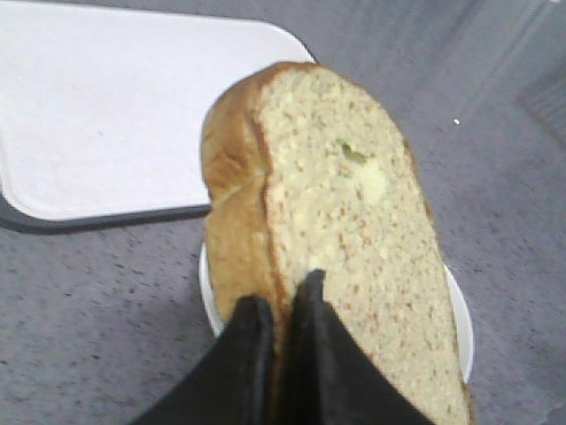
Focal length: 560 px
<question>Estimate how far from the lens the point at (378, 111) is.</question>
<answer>Somewhere near 18.2 cm.</answer>
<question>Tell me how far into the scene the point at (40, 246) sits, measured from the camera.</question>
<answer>The camera is 32.2 cm from the point at (40, 246).</answer>
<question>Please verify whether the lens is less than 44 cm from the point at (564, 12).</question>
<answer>Nope</answer>
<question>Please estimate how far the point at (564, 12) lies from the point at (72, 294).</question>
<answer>Straight line: 104.9 cm.</answer>
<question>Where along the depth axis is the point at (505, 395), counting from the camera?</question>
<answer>Somewhere near 36.8 cm.</answer>
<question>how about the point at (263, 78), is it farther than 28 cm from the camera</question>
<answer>Nope</answer>
